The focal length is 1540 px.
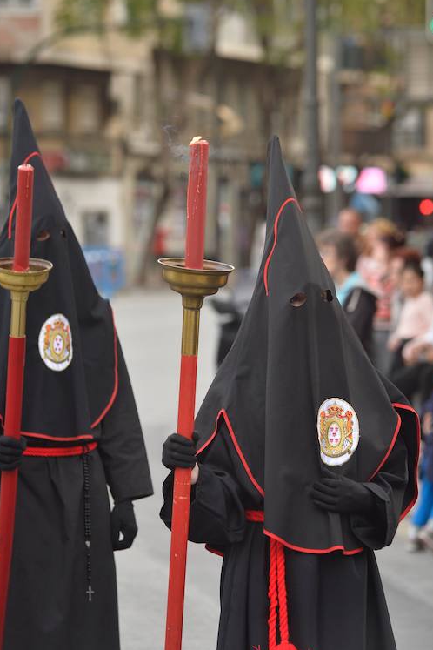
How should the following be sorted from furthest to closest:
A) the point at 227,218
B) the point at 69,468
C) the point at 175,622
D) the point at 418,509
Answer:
the point at 227,218 → the point at 418,509 → the point at 69,468 → the point at 175,622

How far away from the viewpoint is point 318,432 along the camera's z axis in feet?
13.3

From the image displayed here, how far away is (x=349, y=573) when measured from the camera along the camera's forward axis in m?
4.14

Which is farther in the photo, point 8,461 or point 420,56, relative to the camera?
point 420,56

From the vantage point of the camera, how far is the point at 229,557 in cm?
422

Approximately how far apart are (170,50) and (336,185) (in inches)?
793

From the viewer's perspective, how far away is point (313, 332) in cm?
405

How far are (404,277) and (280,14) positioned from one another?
30.4m

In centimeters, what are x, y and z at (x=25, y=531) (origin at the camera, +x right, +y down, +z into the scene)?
(-61, 66, 497)

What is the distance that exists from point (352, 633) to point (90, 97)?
139 feet

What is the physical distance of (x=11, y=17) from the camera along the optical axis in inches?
1717

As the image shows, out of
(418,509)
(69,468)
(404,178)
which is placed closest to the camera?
(69,468)

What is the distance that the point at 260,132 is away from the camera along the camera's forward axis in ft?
169

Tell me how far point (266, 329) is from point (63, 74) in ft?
134

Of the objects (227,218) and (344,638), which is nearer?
(344,638)

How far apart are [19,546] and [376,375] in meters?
1.41

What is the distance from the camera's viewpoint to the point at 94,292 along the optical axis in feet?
16.9

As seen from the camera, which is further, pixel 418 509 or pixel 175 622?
pixel 418 509

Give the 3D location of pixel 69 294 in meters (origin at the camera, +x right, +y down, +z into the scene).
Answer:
(-0.48, -0.10, 4.99)

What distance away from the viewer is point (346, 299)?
888 centimetres

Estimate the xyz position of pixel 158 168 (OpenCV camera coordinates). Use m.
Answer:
(-1.80, -4.87, 47.95)

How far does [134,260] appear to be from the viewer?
47.4 metres

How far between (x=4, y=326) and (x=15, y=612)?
0.91 metres
